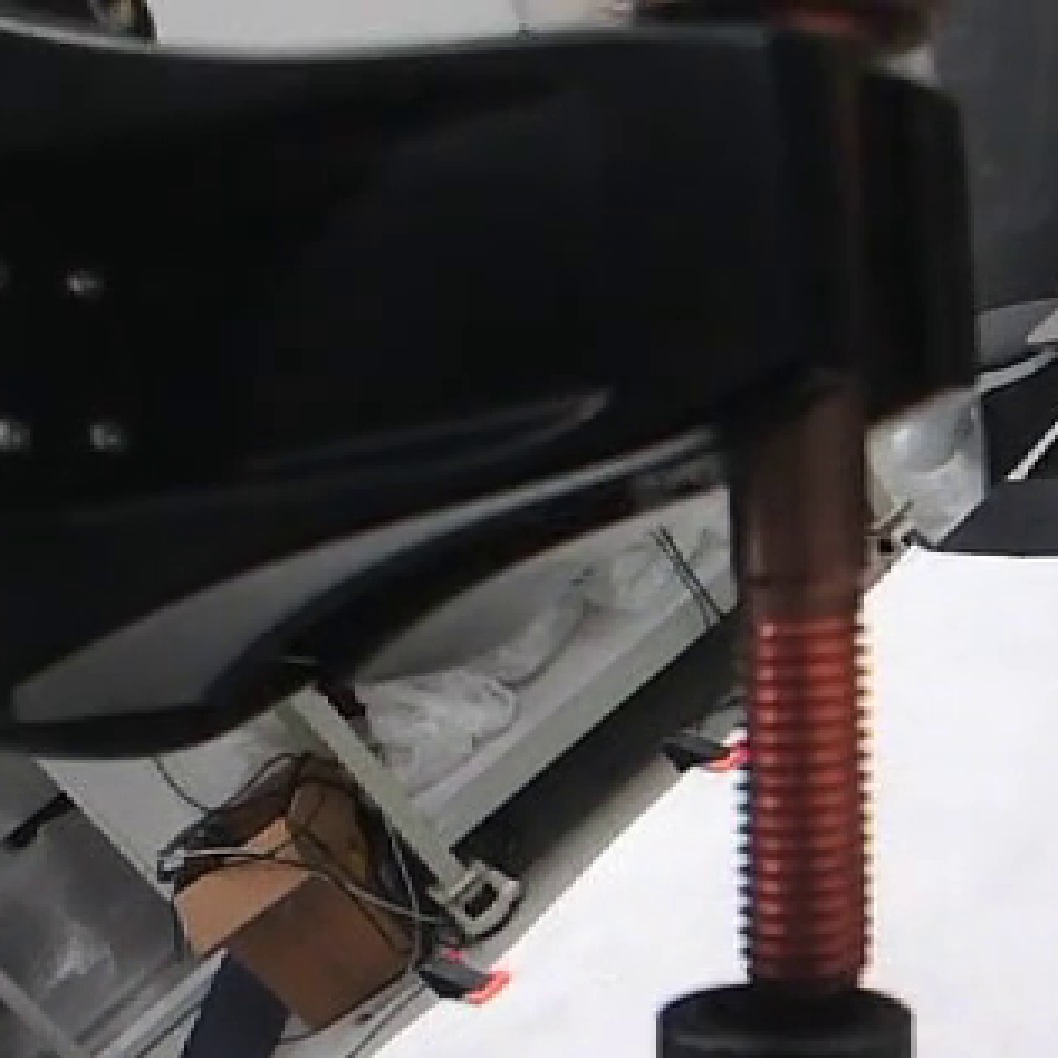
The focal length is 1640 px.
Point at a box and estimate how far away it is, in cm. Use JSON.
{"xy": [282, 905], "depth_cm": 237.9}
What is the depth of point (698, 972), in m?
0.669
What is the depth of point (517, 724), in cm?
257.6
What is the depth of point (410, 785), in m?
2.577
